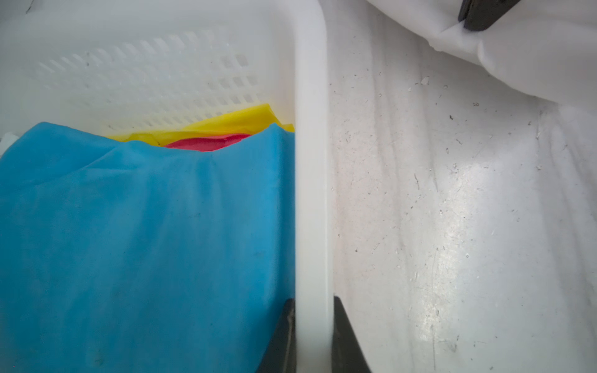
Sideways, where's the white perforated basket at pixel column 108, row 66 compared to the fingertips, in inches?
To be in line with the white perforated basket at pixel column 108, row 66, the fingertips should slide 4.9 inches to the left.
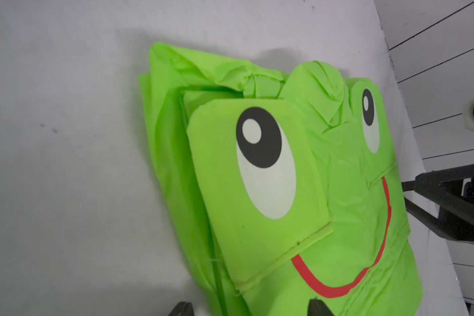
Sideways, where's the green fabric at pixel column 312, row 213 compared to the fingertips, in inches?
To be in line with the green fabric at pixel column 312, row 213, the fingertips should slide 1.7 inches to the right.
